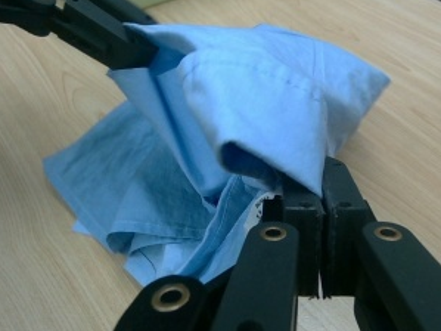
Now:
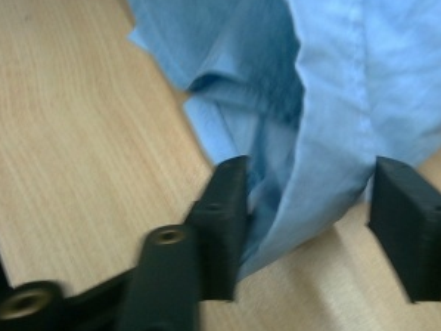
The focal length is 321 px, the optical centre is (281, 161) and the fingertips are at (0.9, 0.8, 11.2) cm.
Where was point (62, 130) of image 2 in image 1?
[9, 267]
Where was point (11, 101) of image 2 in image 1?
out of view
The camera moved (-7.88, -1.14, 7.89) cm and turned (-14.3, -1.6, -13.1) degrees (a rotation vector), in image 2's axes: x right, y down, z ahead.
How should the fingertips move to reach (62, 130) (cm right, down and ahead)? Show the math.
Match in image 1: (9, 267)
Lens distortion: small
With the camera's turn undone = (9, 267) rotated by (14.3, 1.6, 13.1) degrees = (23, 123)
Parallax in x = 23 - 62 = -39 px
Pixels from centre = 23 - 281 = -258 px
Depth = (focal length * move right - pixels from centre * move ahead) / parallax = (321 * (-7.88) - (-258) * 7.89) / (-39) = (-2529.48 - (-2035.62)) / (-39) = -493.86 / (-39) = 12.7 cm
Right of the camera = (x - centre x) * depth / focal length = (62 - 281) * 12.7 / 321 = -8.7 cm
Down from the camera = (y - centre y) * depth / focal length = (130 - 161) * 12.7 / 321 = -1.2 cm
From the fingertips = (right, down, depth) - fingertips = (-8.7, -1.2, 12.7) - (0.9, 0.8, 11.2) = (-9.6, -2.0, 1.5) cm
Between the fingers? no
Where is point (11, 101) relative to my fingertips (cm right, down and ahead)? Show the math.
Match in image 1: out of view, so can't triangulate
Depth by eye: about 12.4 cm
Right of the camera: about -10.6 cm
Down from the camera: about -2.4 cm
From the fingertips = (right, down, depth) - fingertips = (-10.6, -2.4, 12.4) - (0.9, 0.8, 11.2) = (-11.5, -3.2, 1.2) cm
Between the fingers? no
